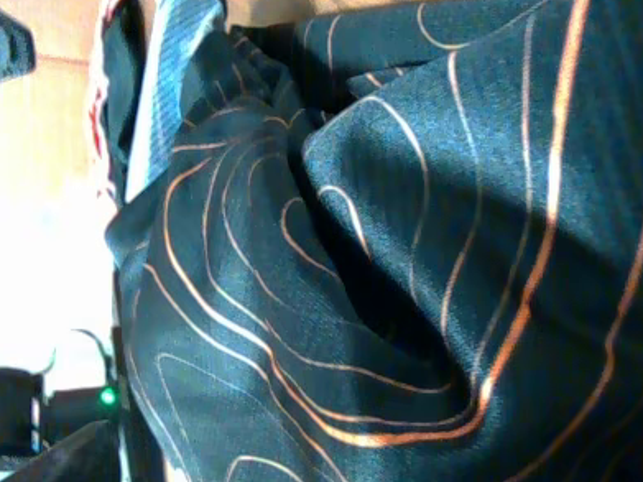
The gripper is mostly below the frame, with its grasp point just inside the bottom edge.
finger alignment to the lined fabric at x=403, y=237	Right 0.011 metres, up 0.043 metres.
